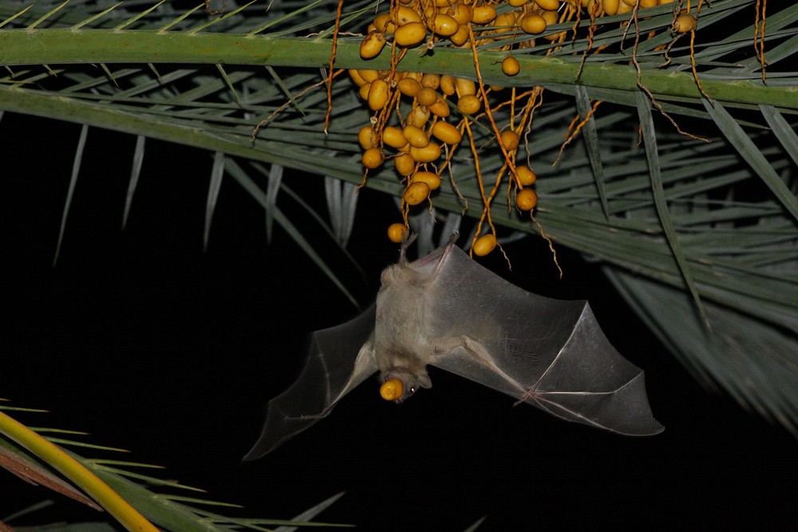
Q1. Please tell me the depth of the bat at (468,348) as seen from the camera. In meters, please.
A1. The bat at (468,348) sits about 1.196 m away.

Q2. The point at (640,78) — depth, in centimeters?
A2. Its depth is about 93.3 cm.

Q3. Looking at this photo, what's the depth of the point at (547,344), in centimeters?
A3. The camera is 119.7 cm from the point at (547,344).

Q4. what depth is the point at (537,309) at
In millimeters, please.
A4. It's roughly 1189 mm from the lens.

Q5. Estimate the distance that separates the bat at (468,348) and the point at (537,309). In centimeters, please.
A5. Straight line: 7.9 cm.

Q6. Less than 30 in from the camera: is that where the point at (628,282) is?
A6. no

